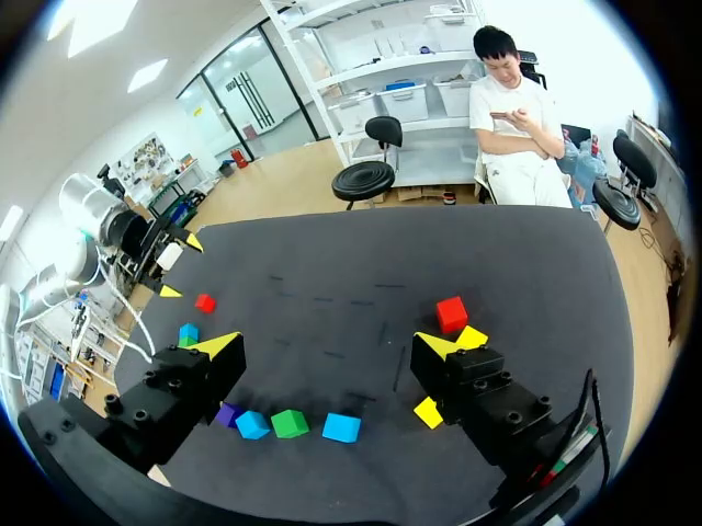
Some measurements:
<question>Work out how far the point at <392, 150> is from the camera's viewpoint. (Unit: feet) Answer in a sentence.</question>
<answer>The point at <392, 150> lies at roughly 4.9 ft from the camera.</answer>
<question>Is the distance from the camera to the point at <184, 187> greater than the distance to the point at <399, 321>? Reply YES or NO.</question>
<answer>YES</answer>
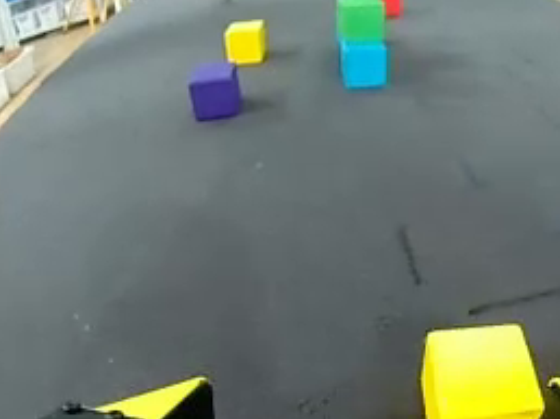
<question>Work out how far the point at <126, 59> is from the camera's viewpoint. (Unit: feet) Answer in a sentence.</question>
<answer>The point at <126, 59> lies at roughly 1.5 ft from the camera.</answer>
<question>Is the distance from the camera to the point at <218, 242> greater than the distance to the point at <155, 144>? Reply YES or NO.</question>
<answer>NO</answer>
